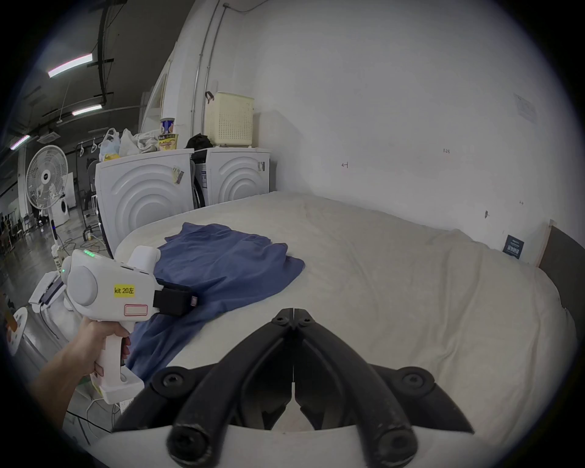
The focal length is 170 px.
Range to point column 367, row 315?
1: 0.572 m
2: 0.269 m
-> 2
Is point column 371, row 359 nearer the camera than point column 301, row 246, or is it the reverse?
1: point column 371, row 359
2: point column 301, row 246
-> 1
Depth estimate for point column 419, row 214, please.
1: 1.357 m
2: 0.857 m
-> 2
